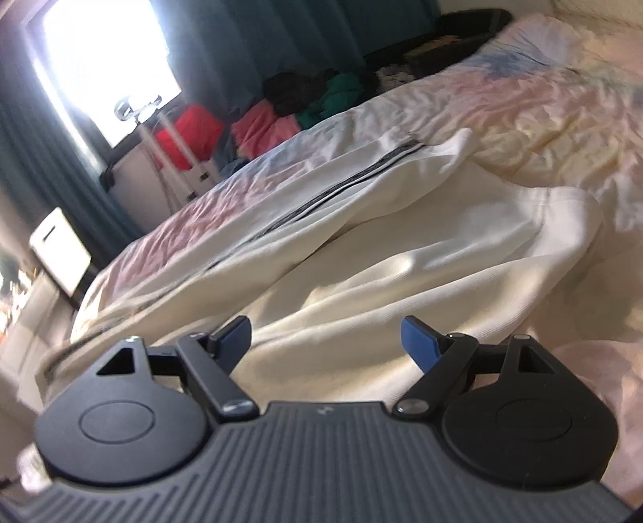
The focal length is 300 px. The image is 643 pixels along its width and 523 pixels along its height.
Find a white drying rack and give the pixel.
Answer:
(176, 160)

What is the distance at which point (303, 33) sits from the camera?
4.212ft

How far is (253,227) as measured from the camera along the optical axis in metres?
0.476

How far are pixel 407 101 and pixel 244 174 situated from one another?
15.89 inches

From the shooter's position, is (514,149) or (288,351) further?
(514,149)

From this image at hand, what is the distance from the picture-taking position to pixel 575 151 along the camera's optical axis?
0.294 m

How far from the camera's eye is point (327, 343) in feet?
0.812

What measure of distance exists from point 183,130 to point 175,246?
877 mm

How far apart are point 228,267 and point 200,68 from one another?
4.699 feet

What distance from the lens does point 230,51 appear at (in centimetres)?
123.2

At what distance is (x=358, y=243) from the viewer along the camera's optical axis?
330mm

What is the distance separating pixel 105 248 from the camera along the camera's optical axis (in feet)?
5.211

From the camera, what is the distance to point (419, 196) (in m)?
0.342

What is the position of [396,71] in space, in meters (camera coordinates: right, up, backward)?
(0.345, 0.928, -1.291)

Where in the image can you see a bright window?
(108, 60)

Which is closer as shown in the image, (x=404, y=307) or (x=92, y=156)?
(x=404, y=307)

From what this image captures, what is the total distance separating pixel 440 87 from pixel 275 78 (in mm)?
1119

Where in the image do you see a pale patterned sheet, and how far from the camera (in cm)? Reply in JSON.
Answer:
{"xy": [542, 105], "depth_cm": 39.8}

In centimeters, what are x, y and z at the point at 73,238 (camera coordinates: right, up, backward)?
(-136.6, 8.9, -118.1)
